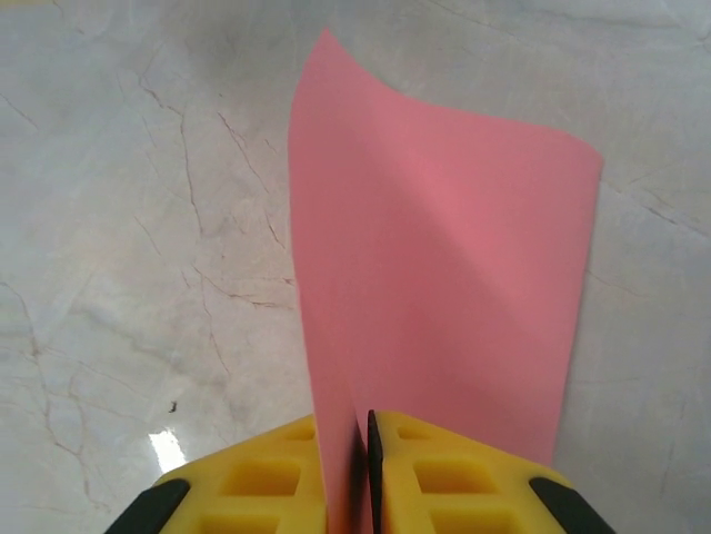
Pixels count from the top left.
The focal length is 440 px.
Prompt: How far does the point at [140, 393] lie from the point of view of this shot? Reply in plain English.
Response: Depth: 132 mm.

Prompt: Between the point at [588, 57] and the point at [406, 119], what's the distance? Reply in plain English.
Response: Around 67 mm.

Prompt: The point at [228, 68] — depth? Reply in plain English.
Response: It's 185 mm away.

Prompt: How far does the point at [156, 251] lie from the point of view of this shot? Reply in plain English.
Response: Approximately 152 mm.

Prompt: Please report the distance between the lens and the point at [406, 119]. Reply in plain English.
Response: Roughly 154 mm from the viewpoint.

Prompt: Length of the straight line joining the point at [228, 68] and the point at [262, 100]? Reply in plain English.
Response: About 28 mm apart.

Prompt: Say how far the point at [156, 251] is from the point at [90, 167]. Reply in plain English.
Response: Roughly 57 mm.

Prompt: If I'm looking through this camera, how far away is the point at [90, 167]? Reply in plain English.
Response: It's roughly 176 mm from the lens.

